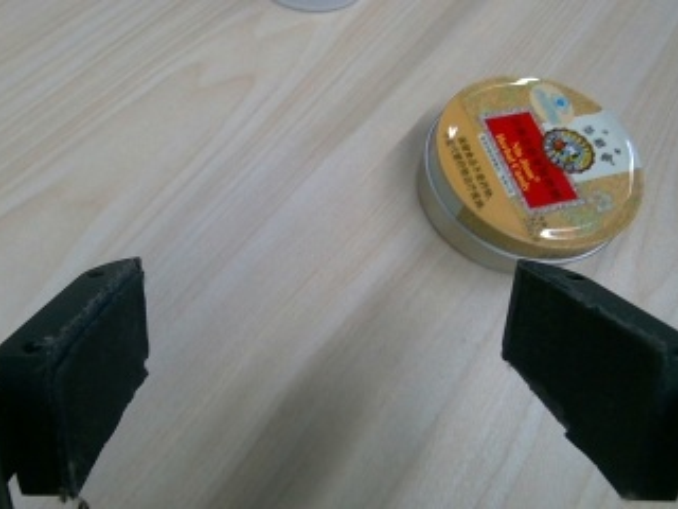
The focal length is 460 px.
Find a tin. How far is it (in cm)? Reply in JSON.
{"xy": [528, 172], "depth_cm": 15.2}
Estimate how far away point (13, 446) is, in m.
0.064
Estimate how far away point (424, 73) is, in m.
0.198
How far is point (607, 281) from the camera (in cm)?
16.4
